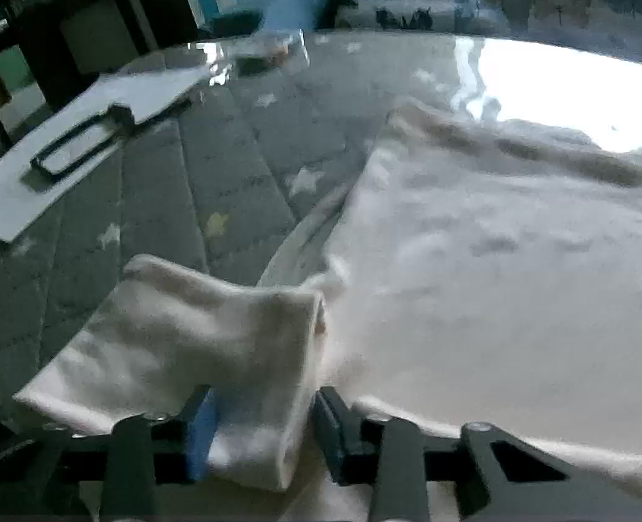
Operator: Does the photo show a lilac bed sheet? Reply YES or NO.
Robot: NO.
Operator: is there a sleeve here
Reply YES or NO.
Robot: YES.
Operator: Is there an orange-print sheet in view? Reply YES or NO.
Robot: NO.
